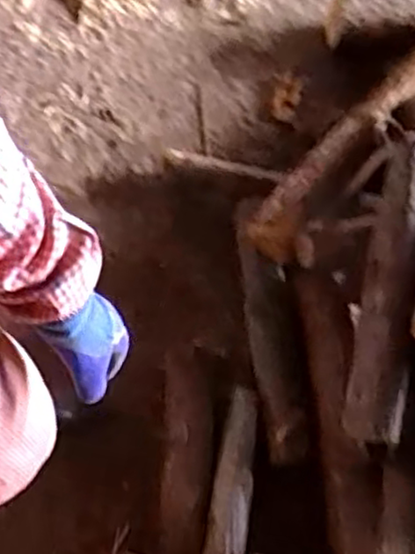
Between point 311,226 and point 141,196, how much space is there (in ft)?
1.286

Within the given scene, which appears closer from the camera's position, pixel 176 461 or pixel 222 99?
pixel 176 461

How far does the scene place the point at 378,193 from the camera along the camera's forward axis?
139.3 centimetres

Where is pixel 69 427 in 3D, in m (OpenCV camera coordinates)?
(-0.269, 0.294, 1.305)

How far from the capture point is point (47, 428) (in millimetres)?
823

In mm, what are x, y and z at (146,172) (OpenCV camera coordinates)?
(-132, -217, 1466)

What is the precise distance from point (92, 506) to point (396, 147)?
0.859m

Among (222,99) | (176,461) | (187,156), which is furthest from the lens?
(222,99)

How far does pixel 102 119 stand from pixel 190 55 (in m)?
0.261

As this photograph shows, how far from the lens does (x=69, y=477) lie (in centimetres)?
125.8

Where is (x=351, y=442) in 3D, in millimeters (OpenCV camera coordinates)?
(249, 293, 1243)

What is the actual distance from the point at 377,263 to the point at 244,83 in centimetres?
57.6

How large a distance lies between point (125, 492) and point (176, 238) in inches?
20.92

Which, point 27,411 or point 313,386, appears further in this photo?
point 313,386

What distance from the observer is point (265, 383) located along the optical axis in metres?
1.335

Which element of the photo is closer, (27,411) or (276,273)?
(27,411)

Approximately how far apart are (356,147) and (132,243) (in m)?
0.475

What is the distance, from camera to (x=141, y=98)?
5.180ft

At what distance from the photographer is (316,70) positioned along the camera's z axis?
164.7 centimetres

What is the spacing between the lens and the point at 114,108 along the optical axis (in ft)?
5.089

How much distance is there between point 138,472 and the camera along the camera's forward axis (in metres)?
1.244

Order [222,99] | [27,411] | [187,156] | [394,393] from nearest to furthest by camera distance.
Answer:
[27,411], [394,393], [187,156], [222,99]

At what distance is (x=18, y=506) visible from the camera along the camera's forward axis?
48.81 inches
